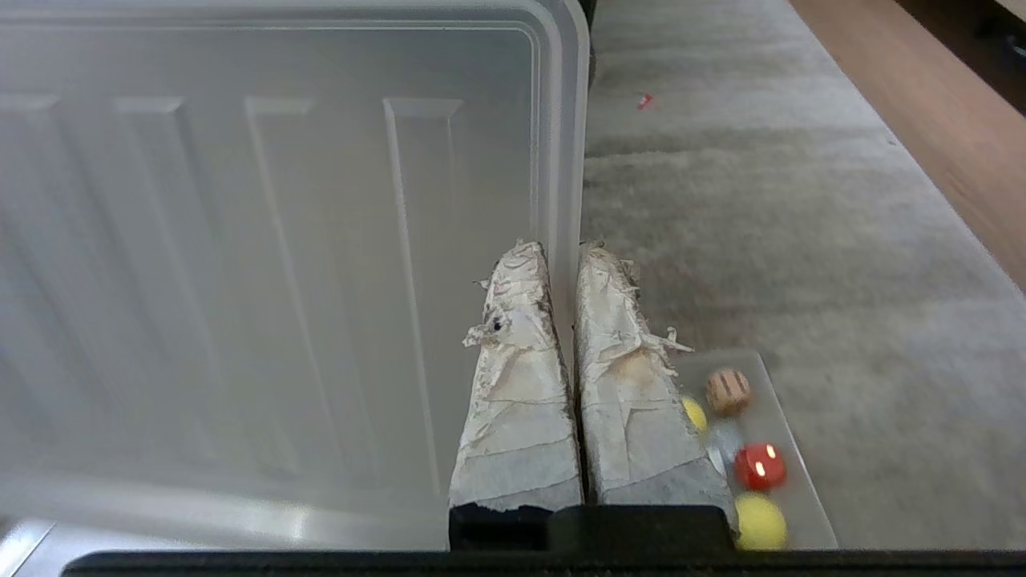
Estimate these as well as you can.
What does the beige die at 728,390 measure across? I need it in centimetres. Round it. About 6 cm.
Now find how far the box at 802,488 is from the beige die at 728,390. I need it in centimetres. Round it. About 15 cm.
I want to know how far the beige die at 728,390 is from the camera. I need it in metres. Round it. About 0.72 m.
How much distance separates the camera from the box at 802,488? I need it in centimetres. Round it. About 63 cm.
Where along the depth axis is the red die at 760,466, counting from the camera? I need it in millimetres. About 655 mm.
